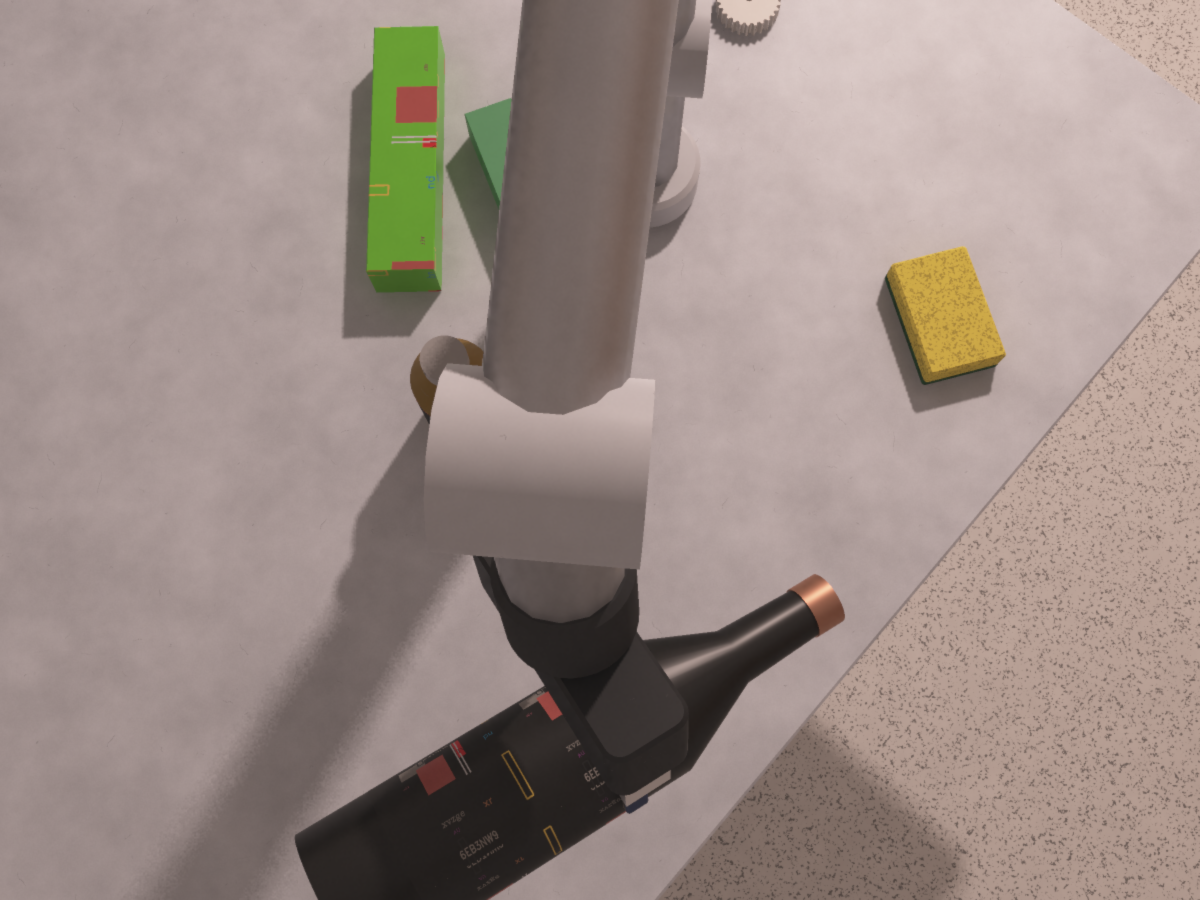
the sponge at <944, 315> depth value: 33.4 inches
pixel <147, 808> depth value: 31.0 inches
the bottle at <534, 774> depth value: 22.3 inches
